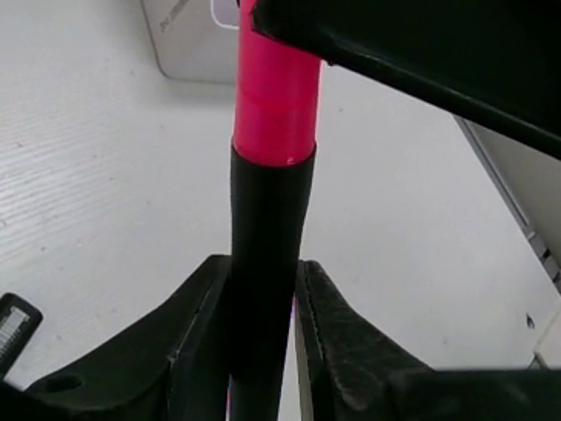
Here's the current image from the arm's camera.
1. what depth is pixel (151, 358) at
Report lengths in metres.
0.084 metres.
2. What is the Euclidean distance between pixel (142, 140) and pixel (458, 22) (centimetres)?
About 33.4 centimetres apart.
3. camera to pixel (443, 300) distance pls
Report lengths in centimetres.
Maybe 54.8 centimetres.
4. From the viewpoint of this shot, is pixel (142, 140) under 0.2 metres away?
No
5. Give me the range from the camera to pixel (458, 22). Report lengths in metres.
Estimated at 0.095 metres.
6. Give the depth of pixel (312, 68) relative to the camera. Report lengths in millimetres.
The depth is 109 millimetres.
